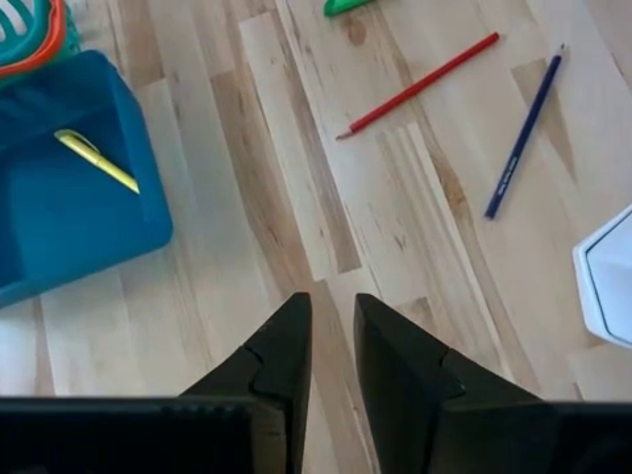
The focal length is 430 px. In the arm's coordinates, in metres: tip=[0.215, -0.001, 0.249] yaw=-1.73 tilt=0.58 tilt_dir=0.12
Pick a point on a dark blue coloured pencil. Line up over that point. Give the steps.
Dark blue coloured pencil: at (512, 163)
Where the gripper would land: (370, 326)
Offset right in the image ≈ 0.130 m
Offset up in the image ≈ 0.137 m
Image right, in the arm's axes = (cos(yaw), sin(yaw)) = (cos(-1.73), sin(-1.73)) = (-0.159, -0.987)
Image up, in the arm's axes = (-sin(yaw), cos(yaw)) = (0.987, -0.159)
Move = offset right × image right + offset up × image up = 0.130 × (-0.159, -0.987) + 0.137 × (0.987, -0.159) = (0.115, -0.150) m
Goal = tip + move = (0.215, -0.001) + (0.115, -0.150) = (0.330, -0.151) m
Length of the move = √(0.115² + (-0.150)²) = 0.189 m
Lined up before moving (within 0.02 m)? 0.189 ≥ 0.02, so no
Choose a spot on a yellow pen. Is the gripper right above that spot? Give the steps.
Yellow pen: at (70, 137)
Where the gripper would land: (370, 326)
Offset right in the image ≈ -0.295 m
Offset up in the image ≈ 0.192 m
Image right, in the arm's axes = (cos(yaw), sin(yaw)) = (cos(-1.73), sin(-1.73)) = (-0.159, -0.987)
Image up, in the arm's axes = (-sin(yaw), cos(yaw)) = (0.987, -0.159)
Move = offset right × image right + offset up × image up = -0.295 × (-0.159, -0.987) + 0.192 × (0.987, -0.159) = (0.236, 0.261) m
Goal = tip + move = (0.215, -0.001) + (0.236, 0.261) = (0.451, 0.260) m
Length of the move = √(0.236² + 0.261²) = 0.352 m
Lined up (within 0.02 m)? 0.352 ≥ 0.02, so no
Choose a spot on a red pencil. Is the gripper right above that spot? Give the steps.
Red pencil: at (479, 46)
Where the gripper would land: (370, 326)
Offset right in the image ≈ 0.112 m
Offset up in the image ≈ 0.254 m
Image right, in the arm's axes = (cos(yaw), sin(yaw)) = (cos(-1.73), sin(-1.73)) = (-0.159, -0.987)
Image up, in the arm's axes = (-sin(yaw), cos(yaw)) = (0.987, -0.159)
Move = offset right × image right + offset up × image up = 0.112 × (-0.159, -0.987) + 0.254 × (0.987, -0.159) = (0.233, -0.151) m
Goal = tip + move = (0.215, -0.001) + (0.233, -0.151) = (0.448, -0.152) m
Length of the move = √(0.233² + (-0.151)²) = 0.278 m
Lined up (within 0.02 m)? 0.278 ≥ 0.02, so no
